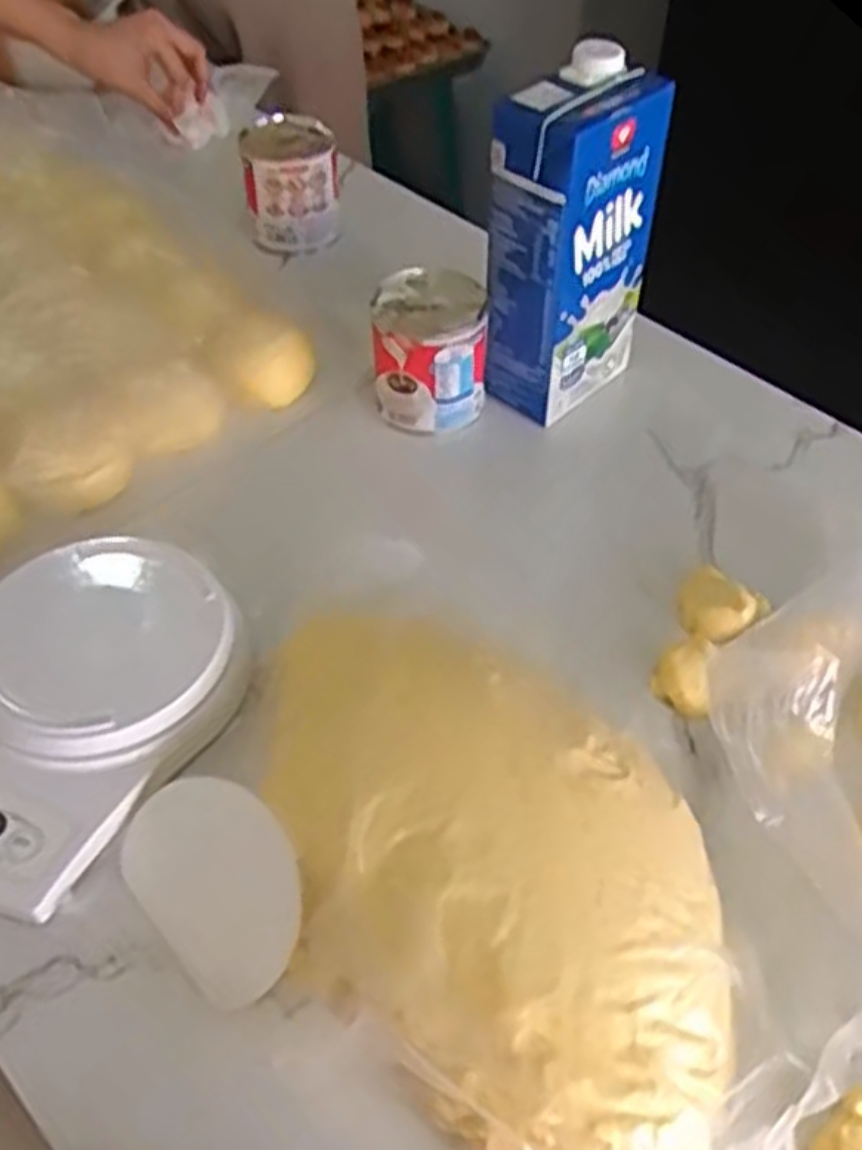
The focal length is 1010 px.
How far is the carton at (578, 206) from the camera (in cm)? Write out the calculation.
Endpoints: (601, 36), (537, 423)
True size ≈ 23.9 cm
Size in the image = √((601 − 537)² + (423 − 36)²) = 392 px
Depth = focal length × true size / size in the image = 1010 × 23.9 / 392 = 61.6 cm
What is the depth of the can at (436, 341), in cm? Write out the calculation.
Endpoints: (429, 268), (429, 434)
True size ≈ 10.5 cm
Size in the image = 434 − 268 = 166 px
Depth = focal length × true size / size in the image = 1010 × 10.5 / 166 = 63.9 cm
